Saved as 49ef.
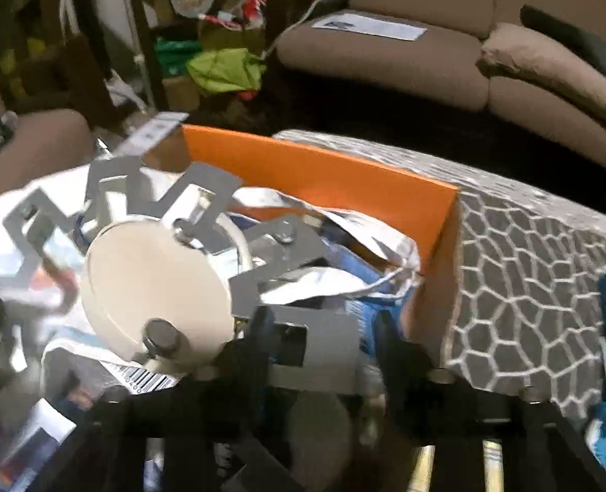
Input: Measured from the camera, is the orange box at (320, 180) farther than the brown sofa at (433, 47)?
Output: no
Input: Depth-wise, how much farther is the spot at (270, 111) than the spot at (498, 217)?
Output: ~724 mm
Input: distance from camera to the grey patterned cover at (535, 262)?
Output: ~255 mm
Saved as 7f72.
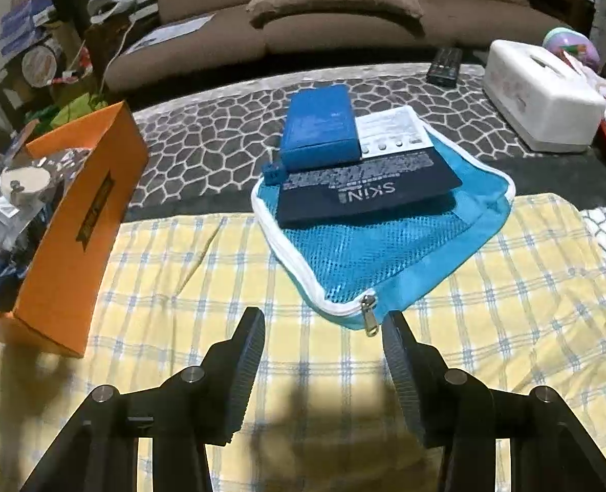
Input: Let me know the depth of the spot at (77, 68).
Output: ~999 mm
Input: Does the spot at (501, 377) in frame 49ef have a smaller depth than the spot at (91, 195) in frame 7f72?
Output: yes
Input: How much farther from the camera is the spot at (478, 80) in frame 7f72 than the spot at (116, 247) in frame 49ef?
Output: 299 mm
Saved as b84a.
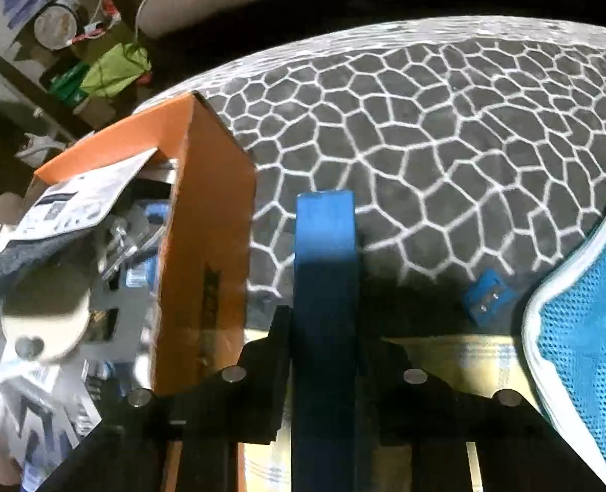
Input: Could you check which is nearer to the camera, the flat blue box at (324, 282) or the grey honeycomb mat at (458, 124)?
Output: the flat blue box
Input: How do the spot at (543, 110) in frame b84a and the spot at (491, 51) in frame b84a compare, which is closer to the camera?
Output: the spot at (543, 110) in frame b84a
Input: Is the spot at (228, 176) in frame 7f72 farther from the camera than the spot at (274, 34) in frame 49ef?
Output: no
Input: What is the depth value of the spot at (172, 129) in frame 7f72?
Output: ~437 mm
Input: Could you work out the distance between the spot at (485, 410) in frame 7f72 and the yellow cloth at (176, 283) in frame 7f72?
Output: ~261 mm
